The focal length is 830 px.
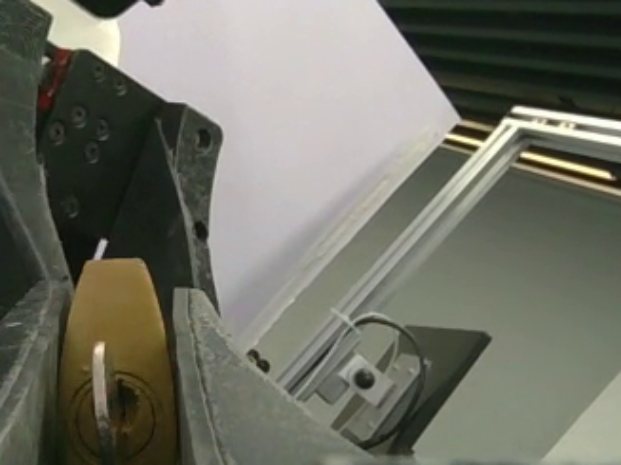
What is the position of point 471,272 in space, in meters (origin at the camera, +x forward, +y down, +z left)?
(3.703, 0.167, -0.660)

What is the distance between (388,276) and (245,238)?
0.567ft

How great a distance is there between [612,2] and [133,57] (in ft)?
7.424

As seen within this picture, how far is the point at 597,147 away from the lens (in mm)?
916

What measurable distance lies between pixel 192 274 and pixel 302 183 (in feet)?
2.659

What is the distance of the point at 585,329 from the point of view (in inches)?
126.53

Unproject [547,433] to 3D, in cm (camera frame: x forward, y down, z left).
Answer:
(299.0, 67.7, -77.6)

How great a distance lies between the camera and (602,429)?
2867mm

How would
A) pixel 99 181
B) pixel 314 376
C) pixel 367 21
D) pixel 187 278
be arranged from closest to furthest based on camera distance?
pixel 187 278 < pixel 99 181 < pixel 314 376 < pixel 367 21

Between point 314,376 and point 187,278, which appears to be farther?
point 314,376

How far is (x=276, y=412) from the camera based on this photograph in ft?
0.293

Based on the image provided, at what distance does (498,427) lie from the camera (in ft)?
10.173

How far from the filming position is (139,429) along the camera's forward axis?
0.266 ft

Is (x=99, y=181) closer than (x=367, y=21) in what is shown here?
Yes

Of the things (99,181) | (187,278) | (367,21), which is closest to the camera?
(187,278)

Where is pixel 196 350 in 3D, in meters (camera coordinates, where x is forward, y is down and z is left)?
(0.107, 0.015, 0.015)

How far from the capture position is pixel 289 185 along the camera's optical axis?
1.021 meters

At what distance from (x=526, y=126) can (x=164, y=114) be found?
2.596 ft

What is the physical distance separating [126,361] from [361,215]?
997 mm

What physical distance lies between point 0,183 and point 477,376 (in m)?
3.245

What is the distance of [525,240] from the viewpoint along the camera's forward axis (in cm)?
368.3

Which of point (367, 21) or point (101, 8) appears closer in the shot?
point (101, 8)

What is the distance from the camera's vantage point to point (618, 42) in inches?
115.73
